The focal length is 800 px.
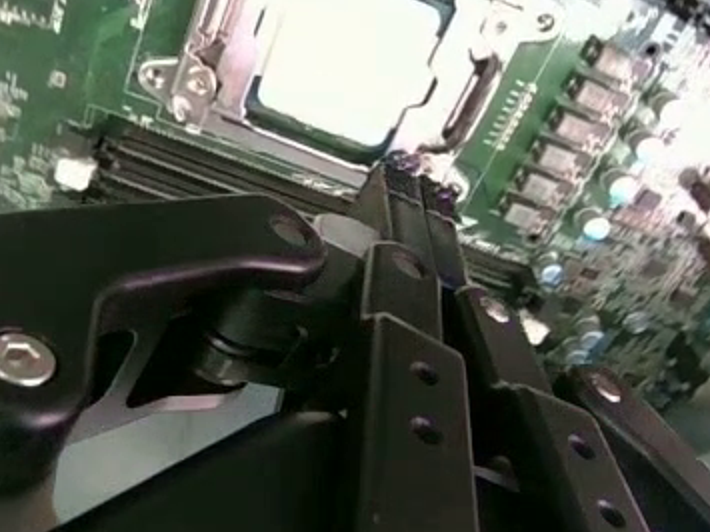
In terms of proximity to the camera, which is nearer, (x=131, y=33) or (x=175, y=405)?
(x=175, y=405)

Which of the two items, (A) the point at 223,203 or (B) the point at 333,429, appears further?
(A) the point at 223,203

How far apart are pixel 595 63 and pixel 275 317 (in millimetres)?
149

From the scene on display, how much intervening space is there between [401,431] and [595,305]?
204 millimetres

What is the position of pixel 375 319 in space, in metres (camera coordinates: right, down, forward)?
(0.002, 0.007, 0.100)

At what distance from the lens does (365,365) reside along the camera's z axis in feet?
0.298

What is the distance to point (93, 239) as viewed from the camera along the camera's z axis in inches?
3.54

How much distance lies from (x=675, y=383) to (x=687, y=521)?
196mm

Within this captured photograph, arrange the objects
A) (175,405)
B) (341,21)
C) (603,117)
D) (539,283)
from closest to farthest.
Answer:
1. (175,405)
2. (341,21)
3. (603,117)
4. (539,283)

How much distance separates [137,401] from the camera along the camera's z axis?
9.9 centimetres

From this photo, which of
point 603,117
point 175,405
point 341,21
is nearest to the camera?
point 175,405

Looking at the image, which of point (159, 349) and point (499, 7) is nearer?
point (159, 349)

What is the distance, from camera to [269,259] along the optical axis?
0.340 feet

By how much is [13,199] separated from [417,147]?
0.411 ft

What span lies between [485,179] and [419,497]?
18.0 cm

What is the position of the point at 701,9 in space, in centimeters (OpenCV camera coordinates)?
(8.9, -6.6, 20.4)

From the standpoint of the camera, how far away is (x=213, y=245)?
10.0cm

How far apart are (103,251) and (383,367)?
34 millimetres

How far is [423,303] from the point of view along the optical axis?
0.112 m

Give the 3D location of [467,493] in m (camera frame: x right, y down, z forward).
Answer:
(0.011, 0.022, 0.076)

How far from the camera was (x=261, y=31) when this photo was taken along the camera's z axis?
0.209m

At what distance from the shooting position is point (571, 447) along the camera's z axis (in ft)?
0.303

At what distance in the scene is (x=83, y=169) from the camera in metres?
0.221
